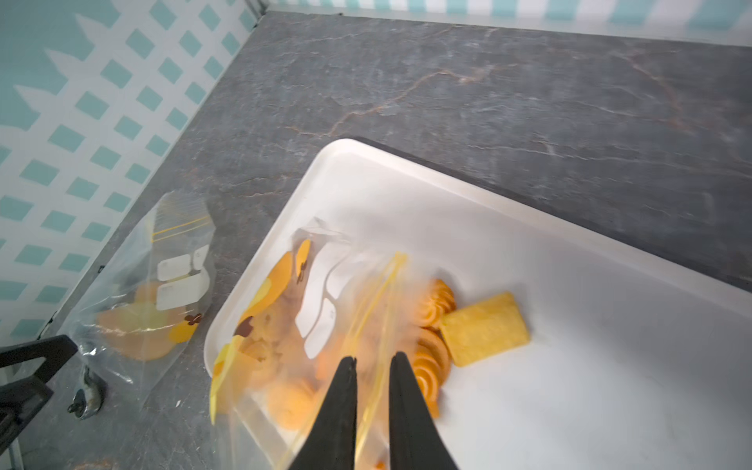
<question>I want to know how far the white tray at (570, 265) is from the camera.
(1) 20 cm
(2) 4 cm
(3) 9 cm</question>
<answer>1</answer>
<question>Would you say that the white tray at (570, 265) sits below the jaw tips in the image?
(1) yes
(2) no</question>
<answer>2</answer>
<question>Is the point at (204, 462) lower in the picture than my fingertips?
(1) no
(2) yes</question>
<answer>2</answer>
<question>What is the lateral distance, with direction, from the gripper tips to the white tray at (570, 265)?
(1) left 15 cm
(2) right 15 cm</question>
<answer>2</answer>
